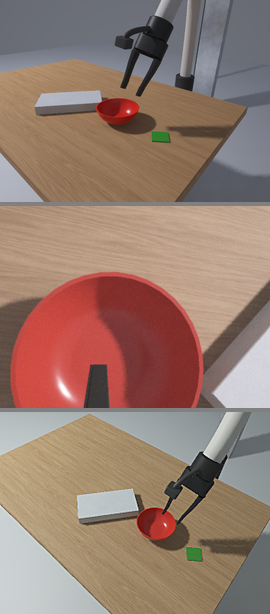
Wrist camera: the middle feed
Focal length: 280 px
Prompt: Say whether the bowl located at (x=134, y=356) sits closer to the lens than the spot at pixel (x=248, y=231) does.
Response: yes

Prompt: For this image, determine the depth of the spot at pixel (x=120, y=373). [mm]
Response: 224 mm

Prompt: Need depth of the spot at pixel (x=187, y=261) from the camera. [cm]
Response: 25.2 cm

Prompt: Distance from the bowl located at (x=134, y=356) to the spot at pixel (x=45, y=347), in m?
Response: 0.072 m

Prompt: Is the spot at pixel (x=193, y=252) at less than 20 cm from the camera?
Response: no

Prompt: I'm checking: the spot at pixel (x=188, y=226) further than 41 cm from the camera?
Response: no

